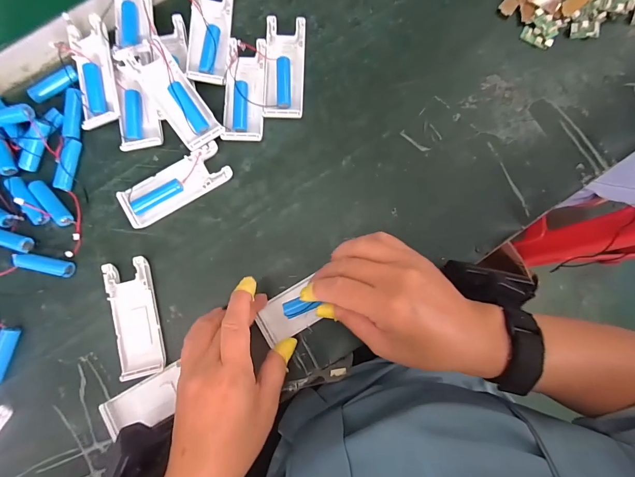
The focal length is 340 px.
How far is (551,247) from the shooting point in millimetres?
883

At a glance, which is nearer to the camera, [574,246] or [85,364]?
[85,364]

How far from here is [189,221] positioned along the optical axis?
12.98 inches

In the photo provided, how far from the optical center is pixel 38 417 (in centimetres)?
30.7

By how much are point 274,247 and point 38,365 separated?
0.244 meters

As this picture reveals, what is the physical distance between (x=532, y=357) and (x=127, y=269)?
353 millimetres

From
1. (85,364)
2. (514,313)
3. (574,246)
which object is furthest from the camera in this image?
(574,246)

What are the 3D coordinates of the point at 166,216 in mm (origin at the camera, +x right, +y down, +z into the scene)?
(-148, -21, 329)

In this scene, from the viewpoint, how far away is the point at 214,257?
322mm

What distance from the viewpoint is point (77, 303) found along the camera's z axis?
1.060 ft

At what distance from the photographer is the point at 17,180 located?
1.045 ft

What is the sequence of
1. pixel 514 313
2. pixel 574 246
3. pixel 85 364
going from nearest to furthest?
pixel 514 313, pixel 85 364, pixel 574 246

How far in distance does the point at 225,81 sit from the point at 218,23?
68 mm

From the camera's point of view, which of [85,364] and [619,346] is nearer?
[619,346]

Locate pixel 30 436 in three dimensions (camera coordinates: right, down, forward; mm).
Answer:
(-260, 179, 304)

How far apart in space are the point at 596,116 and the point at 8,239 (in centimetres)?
58.4

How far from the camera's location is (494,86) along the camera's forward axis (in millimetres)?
346

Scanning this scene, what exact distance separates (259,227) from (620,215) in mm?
745

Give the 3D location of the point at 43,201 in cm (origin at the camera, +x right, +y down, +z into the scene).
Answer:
(-25.8, -3.4, 31.6)

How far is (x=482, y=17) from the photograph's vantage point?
0.356m

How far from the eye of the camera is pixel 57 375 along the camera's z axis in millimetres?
311

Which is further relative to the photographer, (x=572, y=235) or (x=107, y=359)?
(x=572, y=235)

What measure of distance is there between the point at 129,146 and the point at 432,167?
0.297 metres
